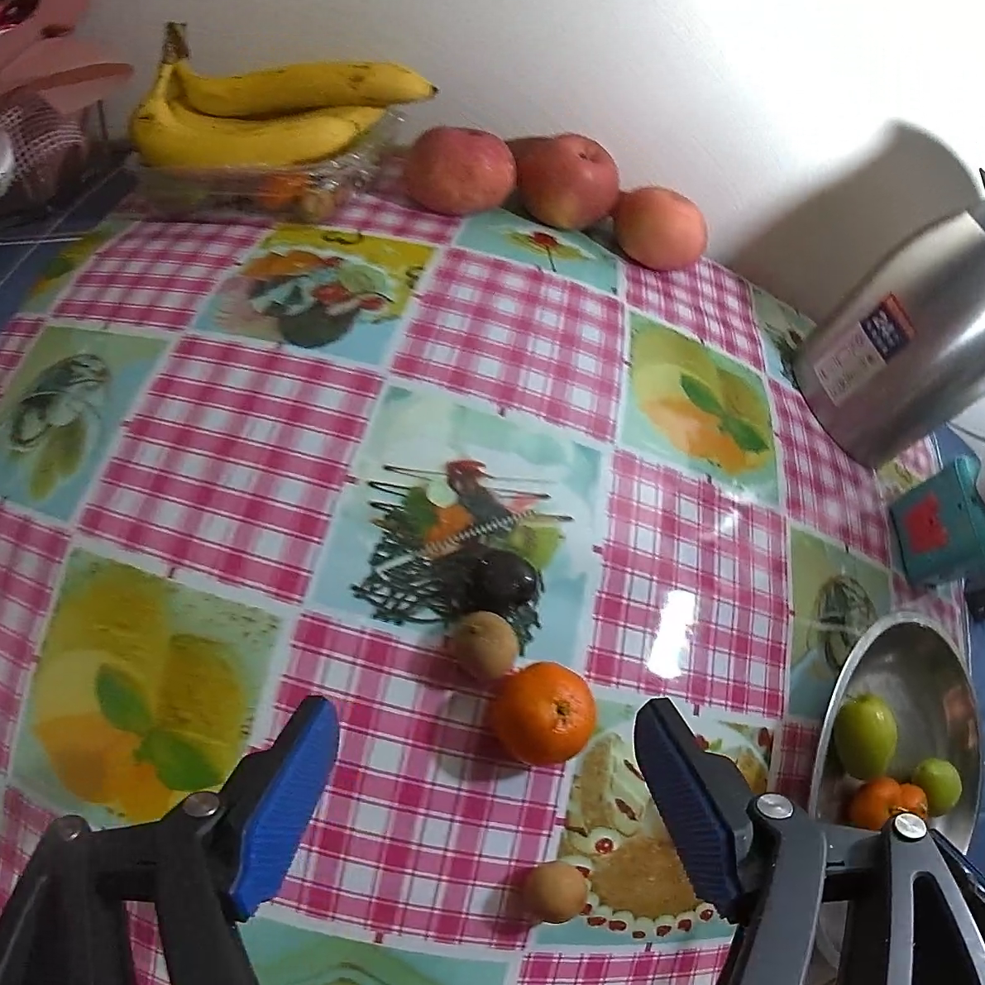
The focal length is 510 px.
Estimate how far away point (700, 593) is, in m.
0.24
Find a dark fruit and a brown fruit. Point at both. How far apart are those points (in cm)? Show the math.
Dark fruit: pixel (504, 582), depth ≈ 20.2 cm
Brown fruit: pixel (488, 644), depth ≈ 19.0 cm
Difference across the image ≈ 2.4 cm
Depth difference = 20.2 − 19.0 = 1.2 cm
Distance = √(difference across the image² + depth difference²) = √(2.4² + 1.2²) = 2.7 cm
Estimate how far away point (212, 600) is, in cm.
19.2
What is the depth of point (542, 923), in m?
0.18
